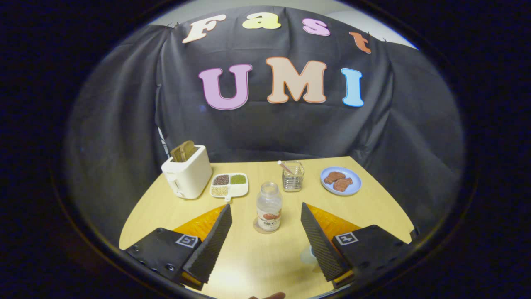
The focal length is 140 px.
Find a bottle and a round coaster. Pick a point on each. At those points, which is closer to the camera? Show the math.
Bottle: pixel (269, 206), depth ≈ 26.2 cm
Round coaster: pixel (257, 228), depth ≈ 34.2 cm
Compare the depths: 26.2 < 34.2
Answer: bottle
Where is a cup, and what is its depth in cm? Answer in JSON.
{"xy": [308, 254], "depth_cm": 25.0}
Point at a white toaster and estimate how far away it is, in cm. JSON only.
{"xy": [187, 171], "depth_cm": 37.9}
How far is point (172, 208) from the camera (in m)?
0.377
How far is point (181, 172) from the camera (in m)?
0.358
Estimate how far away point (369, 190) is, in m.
0.449
